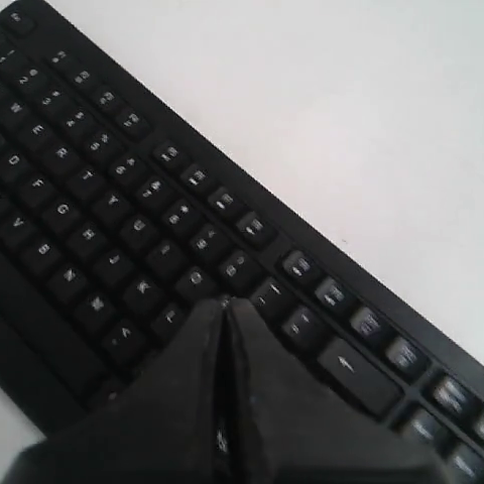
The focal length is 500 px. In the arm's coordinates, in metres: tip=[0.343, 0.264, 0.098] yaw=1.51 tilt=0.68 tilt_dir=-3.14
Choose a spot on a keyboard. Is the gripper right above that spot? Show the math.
Keyboard: pixel (68, 216)
Where the gripper would land: (226, 374)
Offset right in the image ≈ -0.075 m
Offset up in the image ≈ 0.070 m
Image right, in the arm's axes = (cos(yaw), sin(yaw)) = (cos(1.51), sin(1.51)) = (0.061, 0.998)
Image up, in the arm's axes = (-sin(yaw), cos(yaw)) = (-0.998, 0.061)
Move = offset right × image right + offset up × image up = -0.075 × (0.061, 0.998) + 0.070 × (-0.998, 0.061) = (-0.074, -0.071) m
Target = tip + move = (0.343, 0.264) + (-0.074, -0.071) = (0.269, 0.193) m
Length of the move = √((-0.074)² + (-0.071)²) = 0.103 m
Lined up (within 0.02 m)? 0.103 ≥ 0.02, so no
